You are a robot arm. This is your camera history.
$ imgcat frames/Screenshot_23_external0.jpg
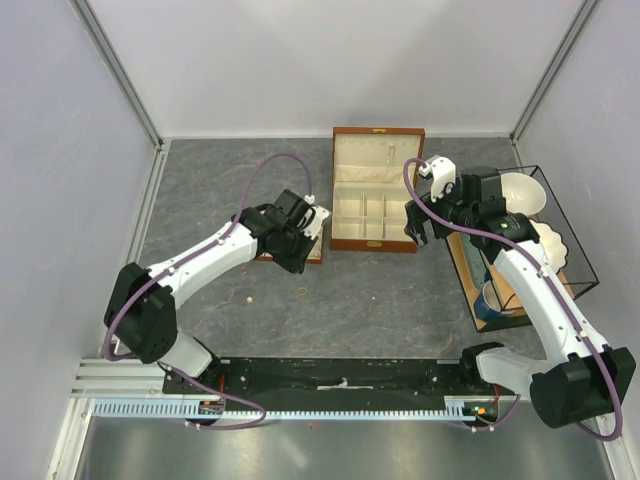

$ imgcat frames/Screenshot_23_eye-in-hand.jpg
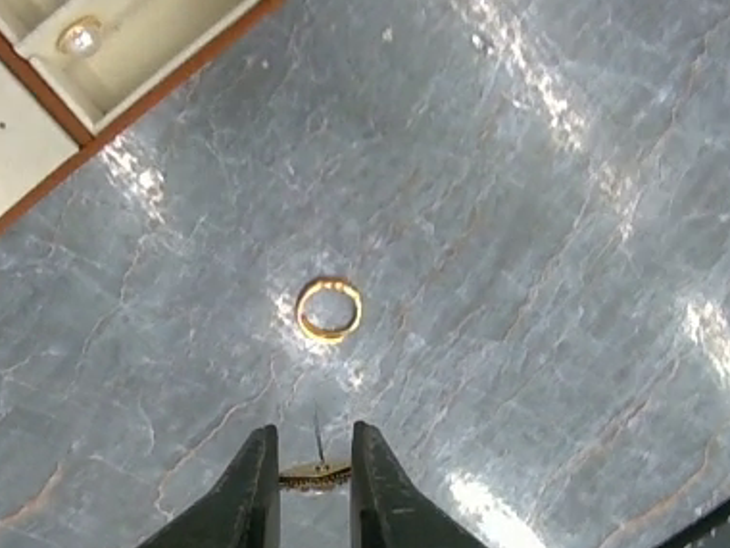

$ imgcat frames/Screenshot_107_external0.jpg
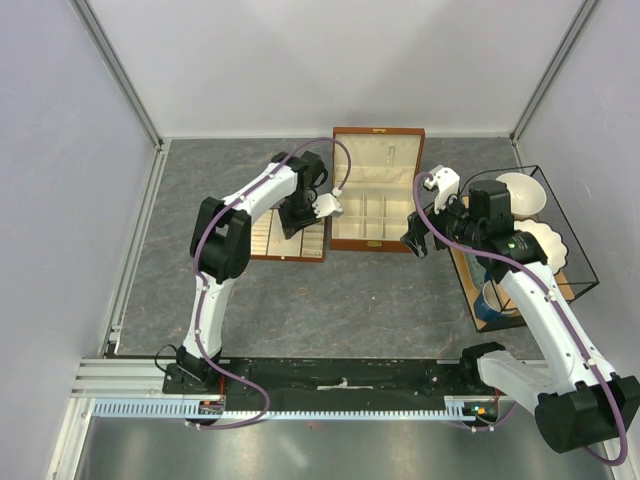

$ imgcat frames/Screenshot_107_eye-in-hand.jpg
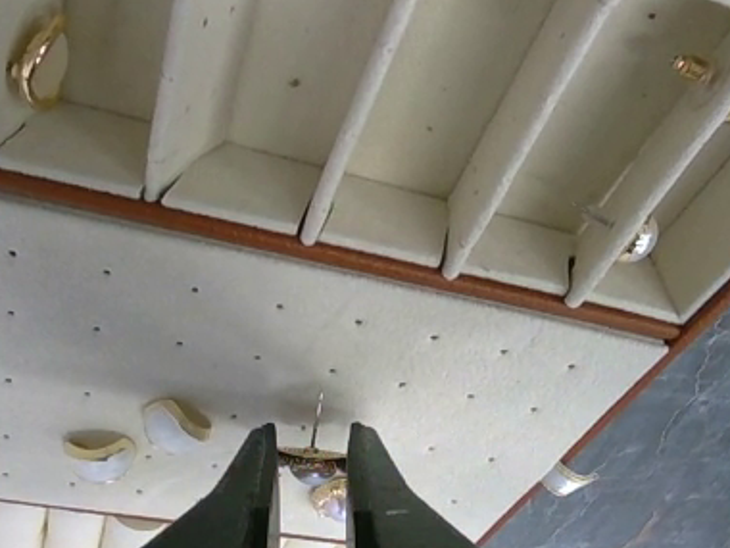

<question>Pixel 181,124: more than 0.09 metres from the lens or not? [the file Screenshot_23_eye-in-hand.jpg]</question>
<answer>Yes</answer>
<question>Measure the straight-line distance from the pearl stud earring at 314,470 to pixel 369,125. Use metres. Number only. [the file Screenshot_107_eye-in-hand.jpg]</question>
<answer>0.071</answer>
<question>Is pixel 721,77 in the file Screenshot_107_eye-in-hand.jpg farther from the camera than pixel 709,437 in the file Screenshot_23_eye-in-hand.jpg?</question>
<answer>No</answer>
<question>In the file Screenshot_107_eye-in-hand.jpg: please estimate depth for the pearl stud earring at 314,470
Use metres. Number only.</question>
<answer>0.154</answer>
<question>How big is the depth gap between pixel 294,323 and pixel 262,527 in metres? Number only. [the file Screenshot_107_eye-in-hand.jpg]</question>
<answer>0.042</answer>
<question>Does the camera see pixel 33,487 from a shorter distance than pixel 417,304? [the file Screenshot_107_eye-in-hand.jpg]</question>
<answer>No</answer>
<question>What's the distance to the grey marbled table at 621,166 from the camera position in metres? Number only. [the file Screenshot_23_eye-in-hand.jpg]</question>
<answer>0.234</answer>
